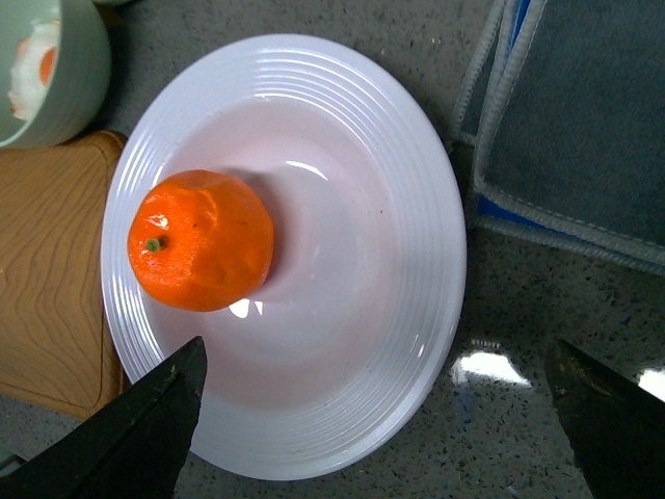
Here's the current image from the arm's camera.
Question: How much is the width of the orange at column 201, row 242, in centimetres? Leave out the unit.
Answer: 7.1

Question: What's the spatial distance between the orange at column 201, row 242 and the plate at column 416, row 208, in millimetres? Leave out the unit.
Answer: 97

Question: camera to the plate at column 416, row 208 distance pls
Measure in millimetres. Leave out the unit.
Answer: 170

